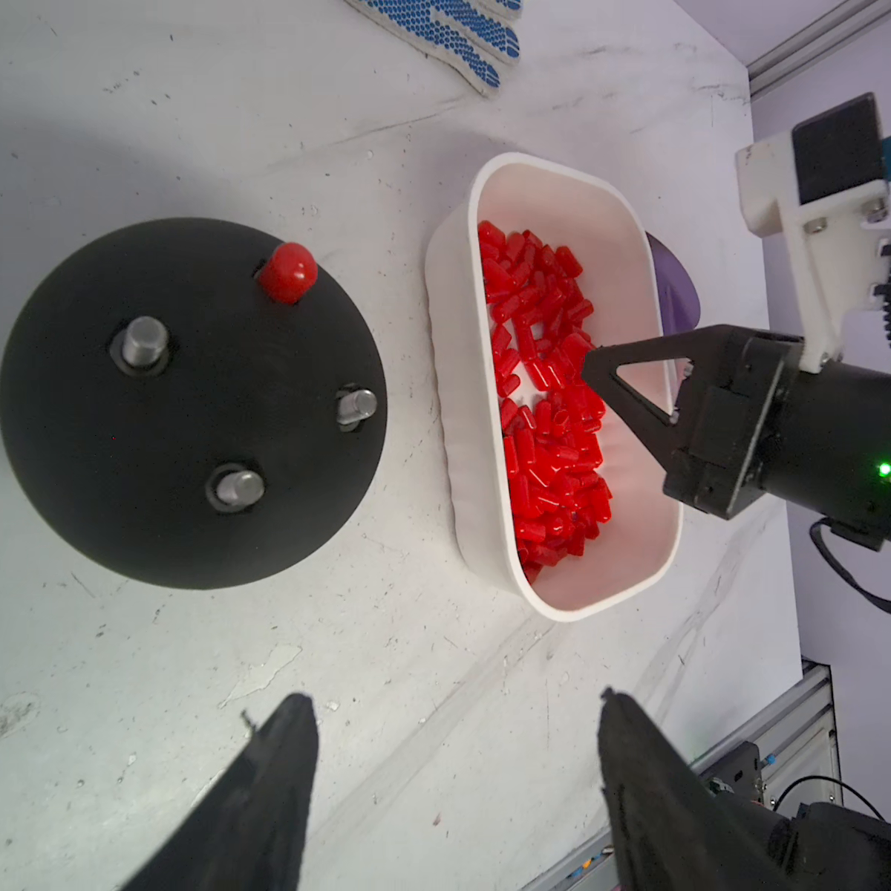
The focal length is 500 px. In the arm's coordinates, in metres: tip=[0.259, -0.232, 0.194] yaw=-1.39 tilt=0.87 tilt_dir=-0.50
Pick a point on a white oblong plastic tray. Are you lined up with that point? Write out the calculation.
White oblong plastic tray: pixel (530, 193)
Going straight down, the gripper lands at: (239, 607)
Gap right in the picture: about 0.142 m
Gap up in the picture: about 0.228 m
Picture right, in the arm's axes = (cos(yaw), sin(yaw)) = (cos(-1.39), sin(-1.39)) = (0.180, -0.984)
Picture up, in the arm's axes = (-sin(yaw), cos(yaw)) = (0.984, 0.180)
Move = gap right * picture right + gap up * picture up = 0.142 * (0.180, -0.984) + 0.228 * (0.984, 0.180) = (0.250, -0.099) m
New position = tip + move = (0.259, -0.232) + (0.250, -0.099) = (0.509, -0.331) m
Length of the move = sqrt(0.250^2 + (-0.099)^2) = 0.269 m
Lined up (within 0.02 m)? 0.269 >= 0.02, so no
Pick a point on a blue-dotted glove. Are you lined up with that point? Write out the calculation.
Blue-dotted glove: pixel (456, 32)
Going straight down, the gripper lands at: (239, 607)
Gap right in the picture: about 0.107 m
Gap up in the picture: about 0.341 m
Picture right, in the arm's axes = (cos(yaw), sin(yaw)) = (cos(-1.39), sin(-1.39)) = (0.180, -0.984)
Picture up, in the arm's axes = (-sin(yaw), cos(yaw)) = (0.984, 0.180)
Move = gap right * picture right + gap up * picture up = 0.107 * (0.180, -0.984) + 0.341 * (0.984, 0.180) = (0.355, -0.044) m
New position = tip + move = (0.259, -0.232) + (0.355, -0.044) = (0.614, -0.276) m
Length of the move = sqrt(0.355^2 + (-0.044)^2) = 0.358 m
Lined up (within 0.02 m)? 0.358 >= 0.02, so no
